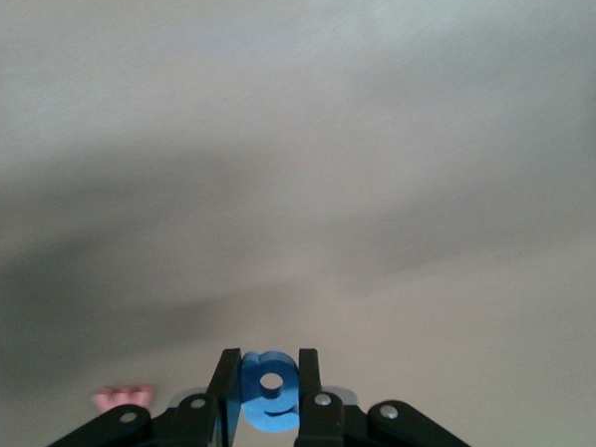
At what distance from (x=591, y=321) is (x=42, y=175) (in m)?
0.391

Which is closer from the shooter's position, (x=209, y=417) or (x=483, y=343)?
(x=209, y=417)

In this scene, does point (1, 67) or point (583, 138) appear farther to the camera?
point (583, 138)

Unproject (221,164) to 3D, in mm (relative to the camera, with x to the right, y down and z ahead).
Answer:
(-45, -35, 227)

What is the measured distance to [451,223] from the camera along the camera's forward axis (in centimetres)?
25.3

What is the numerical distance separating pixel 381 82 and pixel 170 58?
117 mm

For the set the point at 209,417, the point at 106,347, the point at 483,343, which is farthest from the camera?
the point at 483,343

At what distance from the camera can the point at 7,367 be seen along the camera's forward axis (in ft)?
0.842

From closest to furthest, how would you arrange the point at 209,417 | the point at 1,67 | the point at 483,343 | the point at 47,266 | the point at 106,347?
the point at 209,417 < the point at 1,67 < the point at 47,266 < the point at 106,347 < the point at 483,343

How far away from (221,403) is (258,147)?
0.146 m

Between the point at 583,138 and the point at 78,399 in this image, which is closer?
the point at 583,138

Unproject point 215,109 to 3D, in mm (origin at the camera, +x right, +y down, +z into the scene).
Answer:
(-46, -64, 217)

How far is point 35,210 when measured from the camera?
22.5cm

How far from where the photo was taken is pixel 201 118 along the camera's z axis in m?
0.217

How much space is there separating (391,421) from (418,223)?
166mm

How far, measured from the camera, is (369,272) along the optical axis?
0.260m

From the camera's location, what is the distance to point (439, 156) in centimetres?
23.8

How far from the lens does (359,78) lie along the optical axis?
0.219 m

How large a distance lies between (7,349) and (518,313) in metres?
0.358

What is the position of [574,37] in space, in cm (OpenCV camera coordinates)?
(16.0, -10.7, 22.3)

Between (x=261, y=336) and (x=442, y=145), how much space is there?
0.173m

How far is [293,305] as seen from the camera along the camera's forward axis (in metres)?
0.262

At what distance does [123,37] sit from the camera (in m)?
0.201
